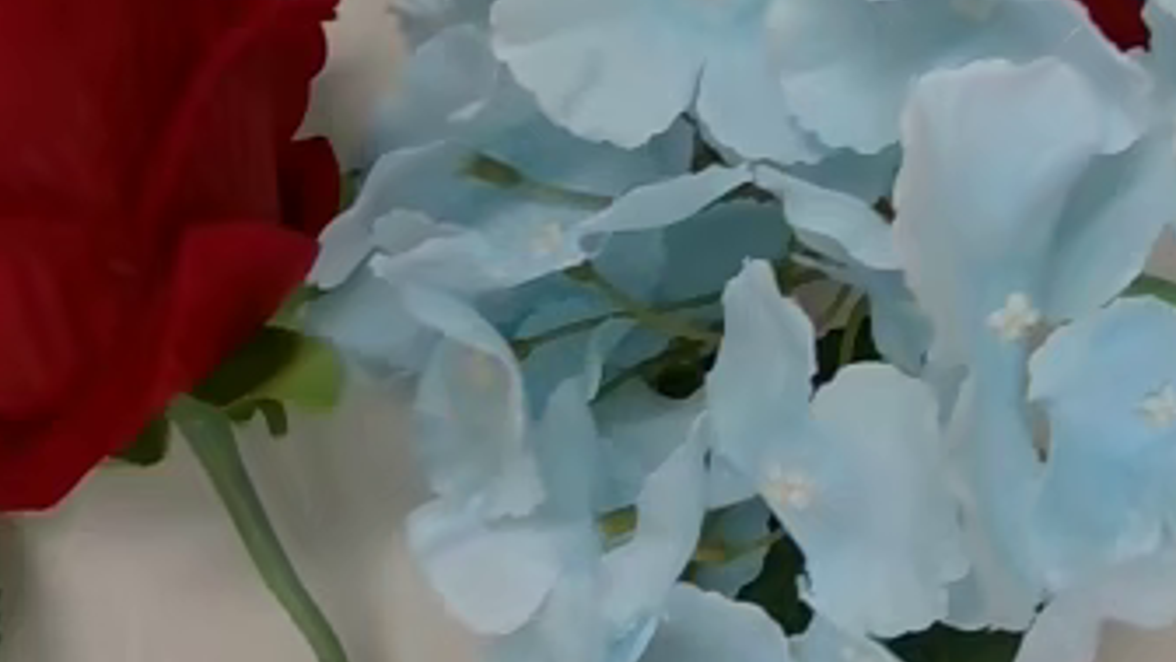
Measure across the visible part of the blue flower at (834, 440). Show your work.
Physical size ≈ 4.5 cm
Opposite edges: (733, 280), (941, 609)
Apparent size = √((941 − 733)² + (609 − 280)²) = 389 px
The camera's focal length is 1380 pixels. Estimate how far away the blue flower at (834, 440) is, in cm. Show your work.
Depth = focal length × physical size / apparent size = 1380 × 4.5 / 389 = 16.0 cm
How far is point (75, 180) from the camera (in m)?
0.168
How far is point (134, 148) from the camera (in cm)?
17.1
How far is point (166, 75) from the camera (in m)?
0.175
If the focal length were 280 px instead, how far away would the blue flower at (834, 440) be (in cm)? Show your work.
Depth = focal length × physical size / apparent size = 280 × 4.5 / 389 = 3.2 cm
